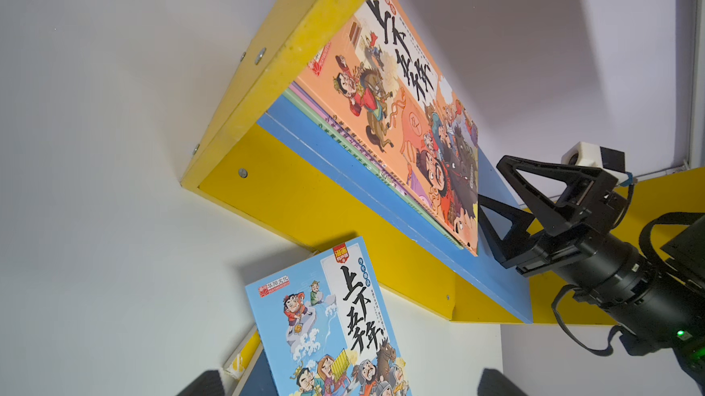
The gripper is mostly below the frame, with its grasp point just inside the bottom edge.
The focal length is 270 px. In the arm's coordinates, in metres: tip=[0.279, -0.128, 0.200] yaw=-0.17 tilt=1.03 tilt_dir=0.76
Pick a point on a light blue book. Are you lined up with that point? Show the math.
Light blue book: pixel (335, 362)
Spot straight below the gripper: (189, 346)
Error right in the image ≈ 0.144 m
Error up in the image ≈ -0.023 m
Image right, in the arm's axes = (cos(yaw), sin(yaw)) = (cos(-0.17), sin(-0.17)) = (0.986, -0.169)
Image up, in the arm's axes = (-sin(yaw), cos(yaw)) = (0.169, 0.986)
Move = error right * image right + error up * image up = 0.144 * (0.986, -0.169) + (-0.023) * (0.169, 0.986) = (0.138, -0.047) m
New position = tip + move = (0.279, -0.128) + (0.138, -0.047) = (0.417, -0.175) m
Distance to move = sqrt(0.138^2 + (-0.047)^2) = 0.146 m
Lined up (within 0.02 m)? 0.146 >= 0.02, so no
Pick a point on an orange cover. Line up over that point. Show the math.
Orange cover: pixel (372, 77)
Spot straight below the gripper: (189, 346)
Error right in the image ≈ 0.050 m
Error up in the image ≈ 0.179 m
Image right, in the arm's axes = (cos(yaw), sin(yaw)) = (cos(-0.17), sin(-0.17)) = (0.986, -0.169)
Image up, in the arm's axes = (-sin(yaw), cos(yaw)) = (0.169, 0.986)
Move = error right * image right + error up * image up = 0.050 * (0.986, -0.169) + 0.179 * (0.169, 0.986) = (0.080, 0.168) m
New position = tip + move = (0.279, -0.128) + (0.080, 0.168) = (0.359, 0.040) m
Distance to move = sqrt(0.080^2 + 0.168^2) = 0.186 m
Lined up already (within 0.02 m)? 0.186 >= 0.02, so no
